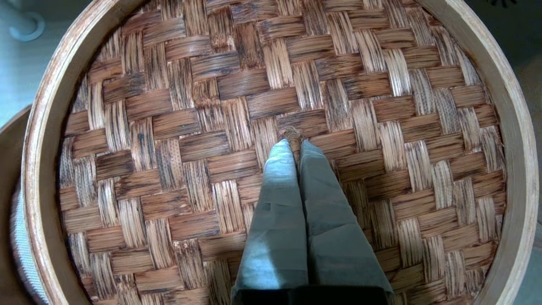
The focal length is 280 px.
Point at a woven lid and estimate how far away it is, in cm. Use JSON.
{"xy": [217, 71], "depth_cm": 16.9}
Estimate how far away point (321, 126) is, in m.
0.17
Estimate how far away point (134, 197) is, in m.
0.17
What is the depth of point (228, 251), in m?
0.16
